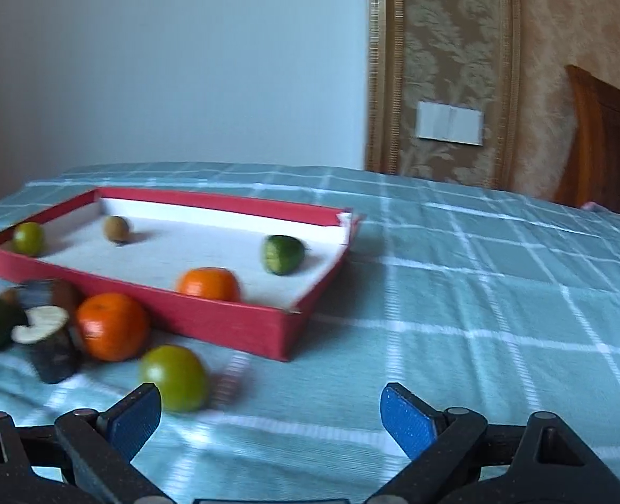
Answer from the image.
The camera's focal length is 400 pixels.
> Between pixel (578, 395) and pixel (167, 380), which is nearer the lens?
pixel (167, 380)
> Between pixel (70, 336) and pixel (64, 305), which is nearer the lens?
pixel (70, 336)
> Between pixel (40, 307) and pixel (456, 136), which is nearer the lens?
pixel (40, 307)
> What distance separates pixel (595, 265) from the camera? No need to be exact.
41 centimeters
